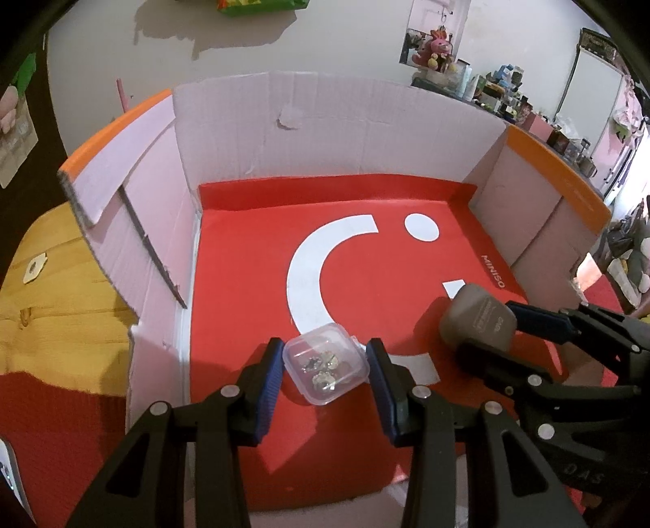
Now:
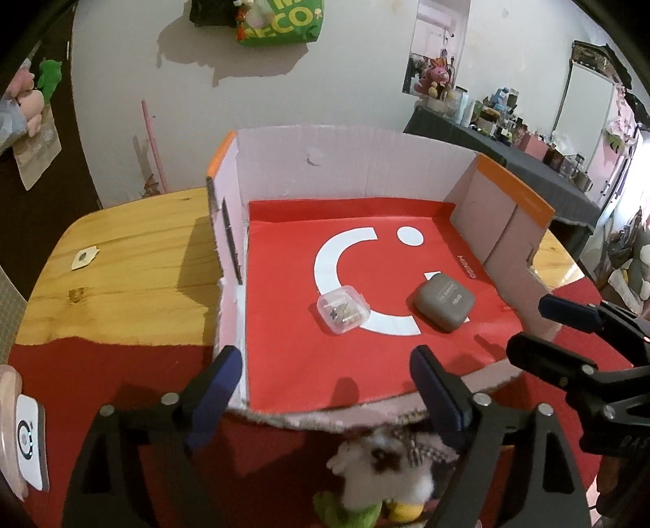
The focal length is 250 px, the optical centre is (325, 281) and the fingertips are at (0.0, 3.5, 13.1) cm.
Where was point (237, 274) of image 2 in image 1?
[176, 296]
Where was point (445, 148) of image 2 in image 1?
[467, 113]
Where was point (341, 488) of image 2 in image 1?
out of view
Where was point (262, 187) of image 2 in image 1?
[217, 162]
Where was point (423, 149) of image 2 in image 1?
[439, 112]
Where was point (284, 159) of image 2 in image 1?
[244, 122]
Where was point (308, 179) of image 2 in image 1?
[282, 149]
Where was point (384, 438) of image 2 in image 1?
out of view
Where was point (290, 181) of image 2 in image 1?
[256, 152]
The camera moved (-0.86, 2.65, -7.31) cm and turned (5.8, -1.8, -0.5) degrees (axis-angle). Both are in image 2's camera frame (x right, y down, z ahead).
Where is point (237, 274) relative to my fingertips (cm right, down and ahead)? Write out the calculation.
In image 1: (176, 296)
Lens distortion: too large to triangulate
Depth ~ 20.4 cm
Right of the camera ~ -7.5 cm
Down from the camera ~ -0.6 cm
Offset = (right, down, depth) - fingertips = (-7.5, -0.6, 20.4) - (0.0, 3.5, 13.1) = (-7.5, -4.1, 7.3) cm
Between the fingers? no
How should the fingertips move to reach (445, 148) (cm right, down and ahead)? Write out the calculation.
In image 1: (467, 113)
Lens distortion: too large to triangulate
Depth ~ 23.1 cm
Right of the camera ~ 13.7 cm
Down from the camera ~ -15.1 cm
Offset = (right, down, depth) - fingertips = (13.7, -15.1, 23.1) - (0.0, 3.5, 13.1) = (13.7, -18.6, 10.0) cm
Between the fingers? no
